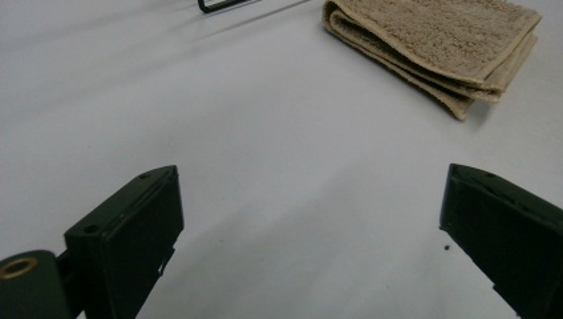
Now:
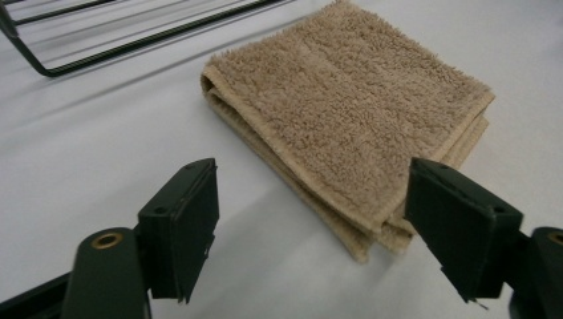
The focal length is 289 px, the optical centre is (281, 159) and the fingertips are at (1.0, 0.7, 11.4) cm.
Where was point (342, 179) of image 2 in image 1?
[442, 62]
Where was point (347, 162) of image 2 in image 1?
[442, 55]
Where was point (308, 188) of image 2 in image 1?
[419, 68]
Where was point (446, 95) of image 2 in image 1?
[503, 18]
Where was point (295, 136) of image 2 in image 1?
[404, 35]
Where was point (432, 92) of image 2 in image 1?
[491, 17]
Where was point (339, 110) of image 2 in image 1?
[428, 25]
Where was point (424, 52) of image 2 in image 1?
out of view
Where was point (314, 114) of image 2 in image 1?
[412, 25]
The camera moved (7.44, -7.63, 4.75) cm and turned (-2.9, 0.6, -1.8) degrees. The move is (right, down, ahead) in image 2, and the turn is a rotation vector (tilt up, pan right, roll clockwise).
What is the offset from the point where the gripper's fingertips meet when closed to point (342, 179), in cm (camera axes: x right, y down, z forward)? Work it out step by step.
Match in image 1: (442, 62)
Lens distortion: small
Without the rotation = (442, 62) rotated by (2.9, -0.6, 1.8) degrees = (444, 51)
Disparity in y = 51 - 179 = -128 px
Pixels from centre = 51 - 159 = -108 px
Depth = (focal length × move down - pixels from centre × move ahead) / disparity = (289 × (-7.63) - (-108) × 4.75) / (-128) = (-2205.07 - (-513)) / (-128) = -1692.07 / (-128) = 13.2 cm
Right of the camera = (x - centre x) × depth / focal length = (342 - 281) × 13.2 / 289 = 2.8 cm
Down from the camera = (y - centre y) × depth / focal length = (179 - 159) × 13.2 / 289 = 0.9 cm
From the fingertips = (right, down, depth) - fingertips = (2.8, 0.9, 13.2) - (1.0, 0.7, 11.4) = (1.8, 0.2, 1.8) cm
If I closed now, would that point be between the fingertips? no
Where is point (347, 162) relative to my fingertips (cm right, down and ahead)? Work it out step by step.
Match in image 1: (442, 55)
Lens distortion: small
Without the rotation = (442, 55) rotated by (2.9, -0.6, 1.8) degrees = (445, 44)
Disparity in y = 44 - 162 = -118 px
Pixels from centre = 44 - 159 = -115 px
Depth = (focal length × move down - pixels from centre × move ahead) / disparity = (289 × (-7.63) - (-115) × 4.75) / (-118) = (-2205.07 - (-546.25)) / (-118) = -1658.82 / (-118) = 14.1 cm
Right of the camera = (x - centre x) × depth / focal length = (347 - 281) × 14.1 / 289 = 3.2 cm
Down from the camera = (y - centre y) × depth / focal length = (162 - 159) × 14.1 / 289 = 0.1 cm
From the fingertips = (right, down, depth) - fingertips = (3.2, 0.1, 14.1) - (1.0, 0.7, 11.4) = (2.2, -0.6, 2.7) cm
If I closed now, would that point be between the fingertips? no
